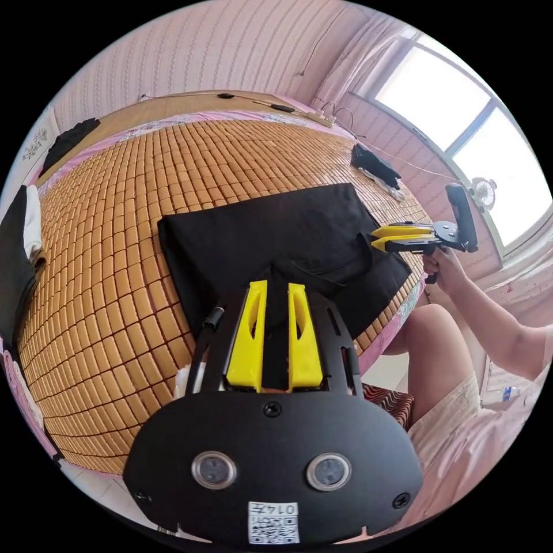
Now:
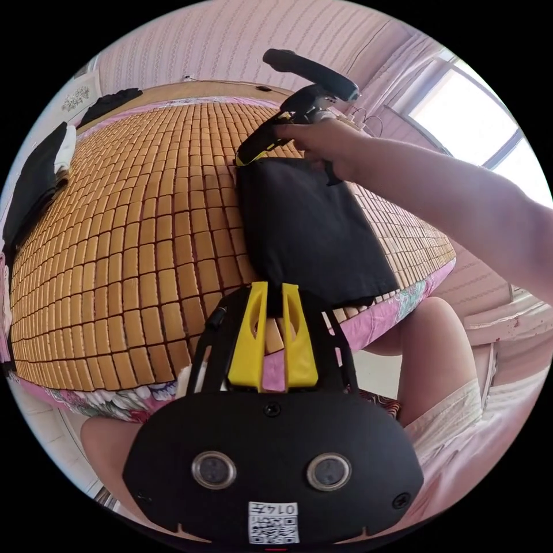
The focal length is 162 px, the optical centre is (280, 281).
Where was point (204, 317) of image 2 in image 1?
hidden
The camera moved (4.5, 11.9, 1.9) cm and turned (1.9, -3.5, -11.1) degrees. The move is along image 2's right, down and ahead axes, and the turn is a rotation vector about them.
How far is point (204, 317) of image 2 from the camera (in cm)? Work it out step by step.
Same point in image 1: hidden, so can't triangulate
Depth ≈ 19.0 cm
